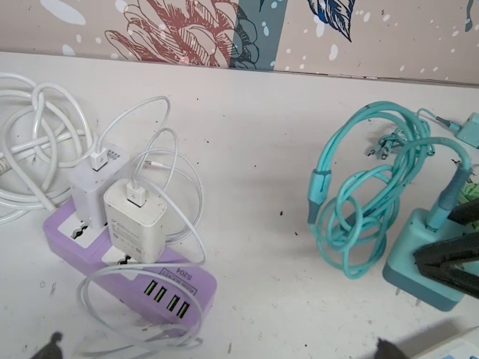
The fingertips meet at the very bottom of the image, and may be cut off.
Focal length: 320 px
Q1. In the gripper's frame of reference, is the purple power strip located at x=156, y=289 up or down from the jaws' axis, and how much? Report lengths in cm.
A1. Down: 10.5 cm.

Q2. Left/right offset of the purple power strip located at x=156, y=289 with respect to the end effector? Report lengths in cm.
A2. Left: 4.8 cm.

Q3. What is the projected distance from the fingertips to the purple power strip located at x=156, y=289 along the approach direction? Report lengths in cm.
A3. 12.8 cm.

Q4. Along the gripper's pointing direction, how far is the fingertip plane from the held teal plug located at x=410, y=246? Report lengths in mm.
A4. 86 mm.

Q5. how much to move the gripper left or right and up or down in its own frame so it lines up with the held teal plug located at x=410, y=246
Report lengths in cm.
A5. Right: 11.4 cm, then down: 3.1 cm.

